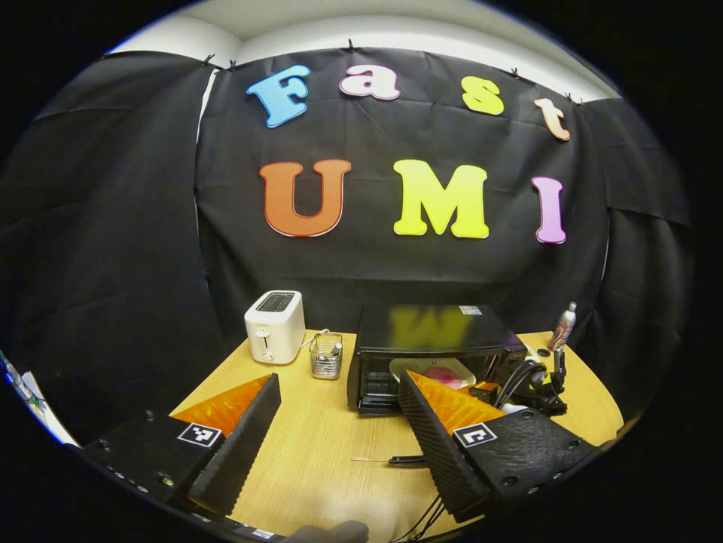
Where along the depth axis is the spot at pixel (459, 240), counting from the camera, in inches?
29.1

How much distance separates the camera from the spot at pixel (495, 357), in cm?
35.9

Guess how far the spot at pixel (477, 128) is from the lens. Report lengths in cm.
64.4

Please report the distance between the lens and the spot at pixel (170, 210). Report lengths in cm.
55.1

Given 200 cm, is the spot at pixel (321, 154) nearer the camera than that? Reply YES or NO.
YES

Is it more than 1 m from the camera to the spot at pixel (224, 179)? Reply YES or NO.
NO

